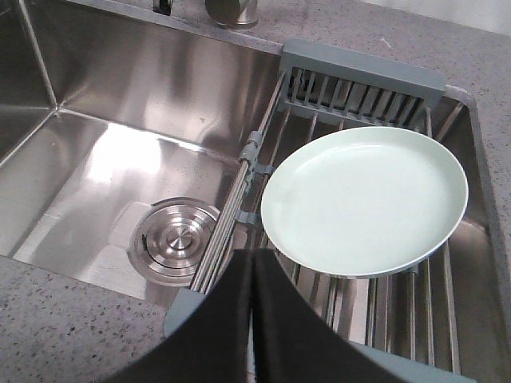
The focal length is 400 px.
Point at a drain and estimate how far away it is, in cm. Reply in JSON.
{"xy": [169, 241], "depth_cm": 53.2}
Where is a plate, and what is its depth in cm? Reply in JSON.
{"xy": [364, 201], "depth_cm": 38.8}
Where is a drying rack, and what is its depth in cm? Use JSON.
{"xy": [339, 88], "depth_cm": 49.4}
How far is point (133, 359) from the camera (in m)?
0.232
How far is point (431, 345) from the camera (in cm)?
30.7
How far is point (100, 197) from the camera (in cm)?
56.2
